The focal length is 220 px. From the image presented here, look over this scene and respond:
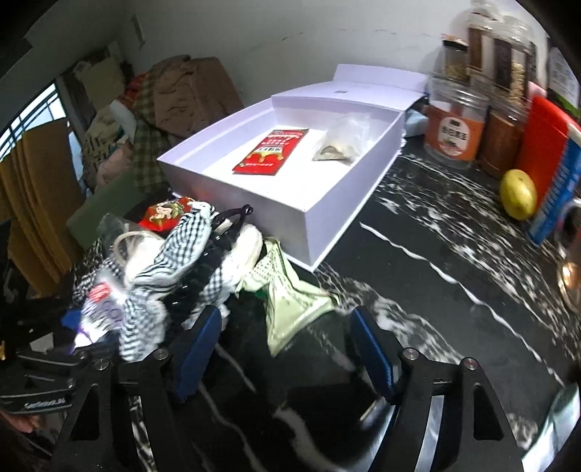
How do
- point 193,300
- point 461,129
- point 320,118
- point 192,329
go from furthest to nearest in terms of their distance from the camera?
1. point 320,118
2. point 461,129
3. point 193,300
4. point 192,329

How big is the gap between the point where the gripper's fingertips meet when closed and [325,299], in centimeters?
2.5

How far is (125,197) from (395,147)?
104.1cm

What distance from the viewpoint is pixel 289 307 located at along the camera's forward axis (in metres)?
0.135

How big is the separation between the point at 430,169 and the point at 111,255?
1.209 ft

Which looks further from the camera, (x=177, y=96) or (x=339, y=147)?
(x=177, y=96)

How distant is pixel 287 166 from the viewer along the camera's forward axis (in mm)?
256

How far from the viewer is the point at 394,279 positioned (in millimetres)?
149

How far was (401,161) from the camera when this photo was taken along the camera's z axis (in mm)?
243

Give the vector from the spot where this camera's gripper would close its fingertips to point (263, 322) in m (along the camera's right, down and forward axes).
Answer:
(-0.017, 0.014, 0.017)

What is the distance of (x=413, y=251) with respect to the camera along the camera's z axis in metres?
0.161

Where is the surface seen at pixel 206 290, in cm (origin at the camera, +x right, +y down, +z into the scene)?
(-4.8, 2.5, 12.7)

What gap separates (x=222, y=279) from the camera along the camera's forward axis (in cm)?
13.2

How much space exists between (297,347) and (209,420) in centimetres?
7.8

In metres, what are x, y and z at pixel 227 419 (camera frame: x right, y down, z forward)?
(-0.037, 0.107, 0.105)

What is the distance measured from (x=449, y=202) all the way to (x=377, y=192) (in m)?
0.083

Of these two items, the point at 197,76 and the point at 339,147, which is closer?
the point at 339,147

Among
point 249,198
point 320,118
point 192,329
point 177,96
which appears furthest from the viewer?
point 177,96

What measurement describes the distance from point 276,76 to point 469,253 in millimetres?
758

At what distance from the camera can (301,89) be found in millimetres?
335

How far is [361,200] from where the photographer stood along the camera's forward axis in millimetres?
197

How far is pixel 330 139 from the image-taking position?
0.245 meters

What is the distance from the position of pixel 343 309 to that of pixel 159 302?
0.114m

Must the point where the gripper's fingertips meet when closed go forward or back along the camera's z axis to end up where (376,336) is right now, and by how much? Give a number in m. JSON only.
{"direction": "back", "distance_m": 0.043}

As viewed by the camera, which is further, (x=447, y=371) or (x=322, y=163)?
(x=322, y=163)

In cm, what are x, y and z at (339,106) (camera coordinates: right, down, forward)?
(7.4, -19.9, 26.3)

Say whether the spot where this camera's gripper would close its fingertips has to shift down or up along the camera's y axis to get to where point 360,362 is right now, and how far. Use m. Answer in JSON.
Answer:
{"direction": "down", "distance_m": 0.033}
